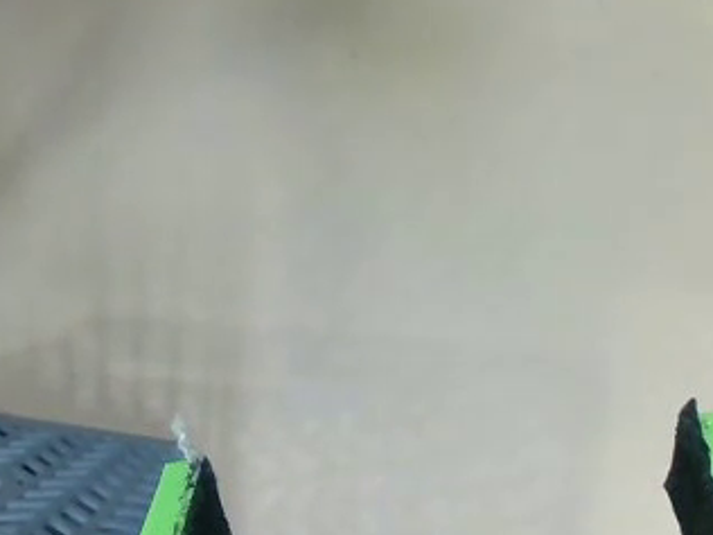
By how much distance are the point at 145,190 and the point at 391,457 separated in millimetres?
149

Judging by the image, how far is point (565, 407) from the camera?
322mm

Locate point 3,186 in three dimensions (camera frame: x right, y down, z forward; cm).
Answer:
(-15.4, -3.6, 33.3)

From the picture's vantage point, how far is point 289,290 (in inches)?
12.86

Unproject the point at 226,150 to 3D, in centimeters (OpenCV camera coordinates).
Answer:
(-5.2, -4.7, 32.2)

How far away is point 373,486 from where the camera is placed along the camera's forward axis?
333mm

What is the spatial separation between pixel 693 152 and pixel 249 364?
199mm

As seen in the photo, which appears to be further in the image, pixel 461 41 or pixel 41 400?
pixel 41 400

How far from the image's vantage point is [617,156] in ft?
1.010

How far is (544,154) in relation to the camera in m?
0.311

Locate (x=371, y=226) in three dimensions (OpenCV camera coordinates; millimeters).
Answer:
(6, -16, 320)

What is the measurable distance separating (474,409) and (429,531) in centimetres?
5.7

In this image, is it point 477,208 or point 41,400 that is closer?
point 477,208

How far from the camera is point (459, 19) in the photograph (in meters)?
0.307

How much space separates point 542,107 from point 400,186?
6.4cm

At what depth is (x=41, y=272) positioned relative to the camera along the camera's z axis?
33.6cm

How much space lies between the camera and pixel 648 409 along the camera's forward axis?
0.319 metres

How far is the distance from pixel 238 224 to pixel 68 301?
0.083 metres

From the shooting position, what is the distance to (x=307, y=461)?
33.5 cm

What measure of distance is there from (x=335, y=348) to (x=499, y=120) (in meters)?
0.111
